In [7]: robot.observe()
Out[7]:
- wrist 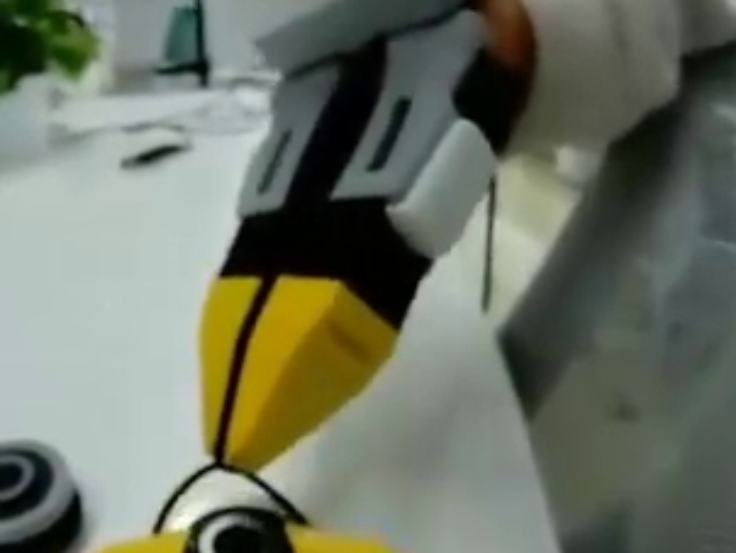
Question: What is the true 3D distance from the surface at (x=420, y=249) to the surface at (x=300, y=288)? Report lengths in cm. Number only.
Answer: 3

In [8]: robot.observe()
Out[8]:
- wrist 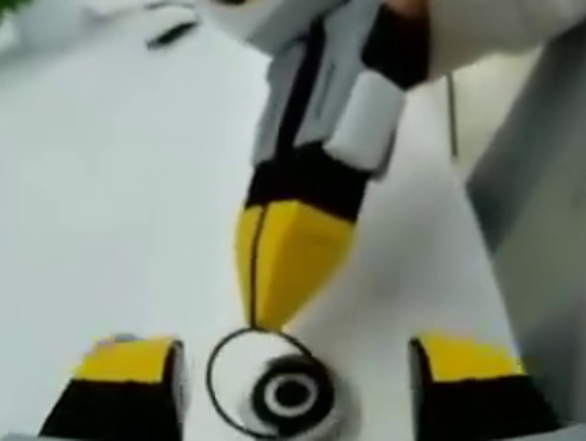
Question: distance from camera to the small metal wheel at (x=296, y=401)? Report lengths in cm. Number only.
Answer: 16

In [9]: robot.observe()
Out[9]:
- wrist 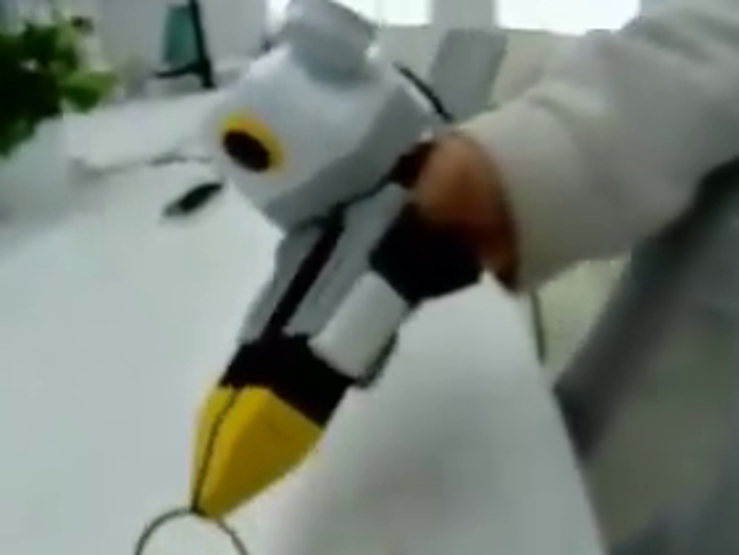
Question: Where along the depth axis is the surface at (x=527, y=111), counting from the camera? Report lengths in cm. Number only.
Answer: 24

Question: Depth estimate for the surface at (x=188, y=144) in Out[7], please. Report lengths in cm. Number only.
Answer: 69

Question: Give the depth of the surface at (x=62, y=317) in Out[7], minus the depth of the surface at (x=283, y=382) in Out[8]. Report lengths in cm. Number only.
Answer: 8

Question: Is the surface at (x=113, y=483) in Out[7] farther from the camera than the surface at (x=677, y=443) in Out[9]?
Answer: no

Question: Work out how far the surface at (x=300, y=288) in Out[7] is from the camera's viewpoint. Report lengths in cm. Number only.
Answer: 12

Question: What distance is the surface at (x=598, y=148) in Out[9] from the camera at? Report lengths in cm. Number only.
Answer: 23

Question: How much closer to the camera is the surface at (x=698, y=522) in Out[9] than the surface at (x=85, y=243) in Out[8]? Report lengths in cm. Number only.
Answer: 4

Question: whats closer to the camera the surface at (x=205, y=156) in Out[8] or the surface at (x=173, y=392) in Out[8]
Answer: surface at (x=173, y=392) in Out[8]

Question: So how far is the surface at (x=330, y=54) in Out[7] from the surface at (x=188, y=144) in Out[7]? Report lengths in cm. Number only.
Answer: 60

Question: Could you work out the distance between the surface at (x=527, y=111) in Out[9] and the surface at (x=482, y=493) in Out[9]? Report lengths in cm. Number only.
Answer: 18

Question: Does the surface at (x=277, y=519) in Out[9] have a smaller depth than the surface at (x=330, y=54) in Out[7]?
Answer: no

